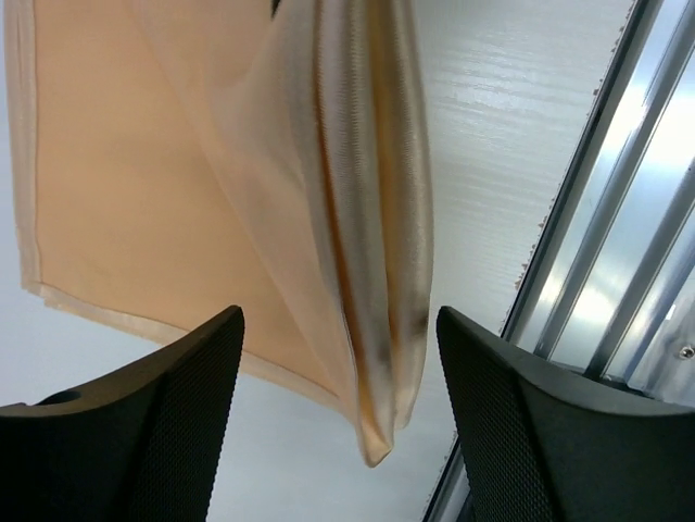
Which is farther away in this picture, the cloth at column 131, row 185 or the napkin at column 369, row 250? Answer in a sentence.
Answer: Of the two, the cloth at column 131, row 185 and the napkin at column 369, row 250, the farther is the cloth.
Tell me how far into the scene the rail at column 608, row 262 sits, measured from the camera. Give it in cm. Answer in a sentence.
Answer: The rail at column 608, row 262 appears at a camera distance of 20.2 cm.
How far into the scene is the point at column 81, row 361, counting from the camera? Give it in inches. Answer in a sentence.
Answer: Looking through the camera, the point at column 81, row 361 is about 10.6 in away.
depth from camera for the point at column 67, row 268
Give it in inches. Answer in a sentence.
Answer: From where the picture was taken, the point at column 67, row 268 is about 9.6 in away.
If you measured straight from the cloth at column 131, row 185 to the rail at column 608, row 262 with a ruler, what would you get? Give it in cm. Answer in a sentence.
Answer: The cloth at column 131, row 185 and the rail at column 608, row 262 are 24.1 cm apart.
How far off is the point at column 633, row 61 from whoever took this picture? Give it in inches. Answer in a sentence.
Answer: The point at column 633, row 61 lies at roughly 6.7 in from the camera.
